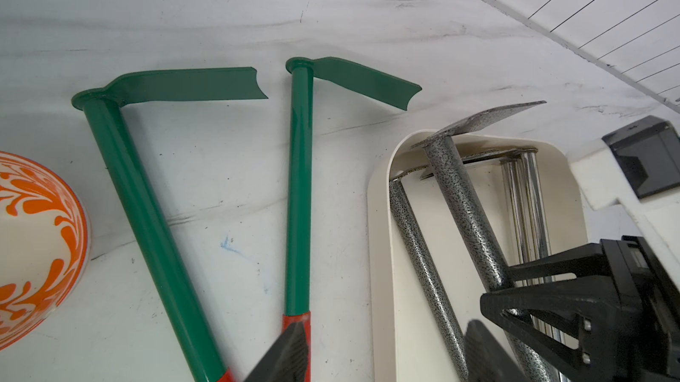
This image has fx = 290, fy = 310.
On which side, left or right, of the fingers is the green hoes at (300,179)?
To reach the green hoes at (300,179), the hand has to go left.
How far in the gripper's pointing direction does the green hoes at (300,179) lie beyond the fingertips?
The forward distance from the fingertips along the tool axis to the green hoes at (300,179) is 175 millimetres.
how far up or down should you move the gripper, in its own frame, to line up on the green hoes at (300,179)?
The up/down offset of the green hoes at (300,179) from the tool axis, in the gripper's own frame, is 40 millimetres down.
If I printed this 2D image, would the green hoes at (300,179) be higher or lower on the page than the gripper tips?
The green hoes at (300,179) is higher in the 2D image.
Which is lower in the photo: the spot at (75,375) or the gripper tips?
The spot at (75,375) is lower in the photo.
